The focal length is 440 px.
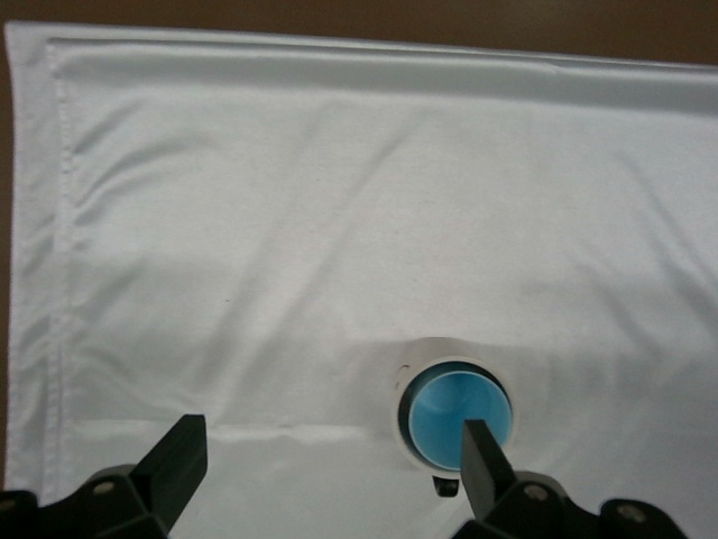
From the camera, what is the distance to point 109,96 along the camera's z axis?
1.308 ft

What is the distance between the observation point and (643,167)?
387 millimetres

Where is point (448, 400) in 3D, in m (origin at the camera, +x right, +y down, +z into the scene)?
(0.063, 0.093, 0.319)

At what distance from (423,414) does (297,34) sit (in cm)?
34.5

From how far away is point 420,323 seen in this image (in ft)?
1.32

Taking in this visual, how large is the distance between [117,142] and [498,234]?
1.191 feet

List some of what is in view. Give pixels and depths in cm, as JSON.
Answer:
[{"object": "white mug", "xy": [401, 405], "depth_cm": 32.4}]

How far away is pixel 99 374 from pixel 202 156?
0.23 m

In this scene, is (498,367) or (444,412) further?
(498,367)

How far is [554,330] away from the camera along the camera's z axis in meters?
0.40

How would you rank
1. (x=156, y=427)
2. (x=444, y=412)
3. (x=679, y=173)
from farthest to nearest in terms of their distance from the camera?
(x=156, y=427) → (x=679, y=173) → (x=444, y=412)

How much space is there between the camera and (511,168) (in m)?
0.39

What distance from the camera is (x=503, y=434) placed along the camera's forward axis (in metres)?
0.32

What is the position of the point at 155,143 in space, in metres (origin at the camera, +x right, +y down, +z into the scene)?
(-0.192, -0.122, 0.401)

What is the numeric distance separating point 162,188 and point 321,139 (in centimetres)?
15.5

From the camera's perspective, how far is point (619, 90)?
0.38 m

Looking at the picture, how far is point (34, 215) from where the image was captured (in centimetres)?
41.0

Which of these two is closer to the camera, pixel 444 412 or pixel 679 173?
pixel 444 412
